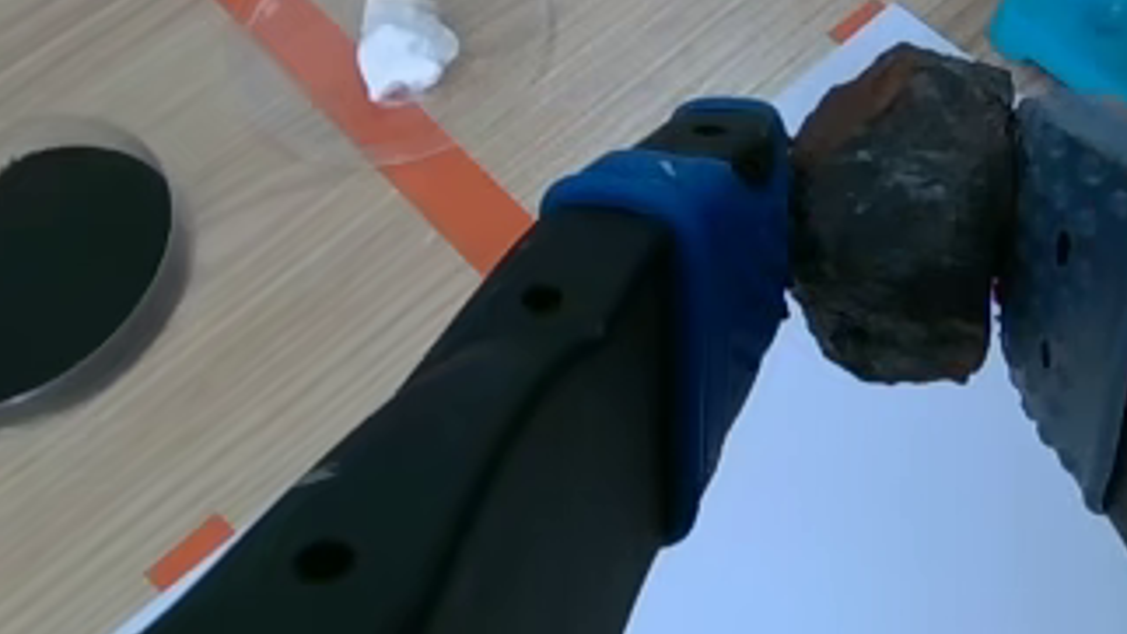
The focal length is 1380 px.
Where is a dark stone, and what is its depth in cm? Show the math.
Pixel: (904, 162)
Endpoints: (903, 47), (903, 380)
Size in the image = 380 - 47 = 333 px
True size ≈ 3.6 cm
Depth = focal length × true size / size in the image = 1380 × 3.6 / 333 = 14.9 cm
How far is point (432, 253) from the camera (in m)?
0.349
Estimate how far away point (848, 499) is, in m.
0.306
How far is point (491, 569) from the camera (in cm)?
8.3
